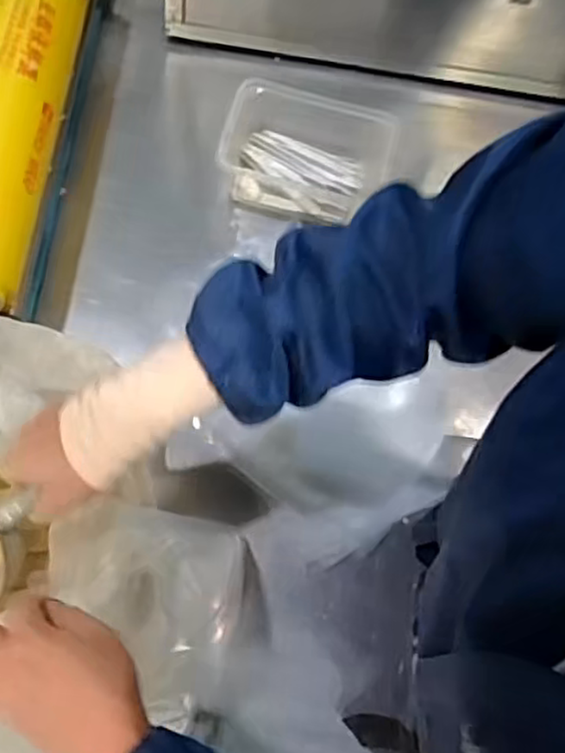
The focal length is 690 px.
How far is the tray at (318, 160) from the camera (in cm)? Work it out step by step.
Opposite edges: (220, 135), (384, 181)
Real size ≈ 17.8 cm
Size in the image = √((384 − 220)² + (181 − 135)²) = 170 px
Depth = focal length × real size ÷ size in the image = 690 × 17.8 ÷ 170 = 72.2 cm
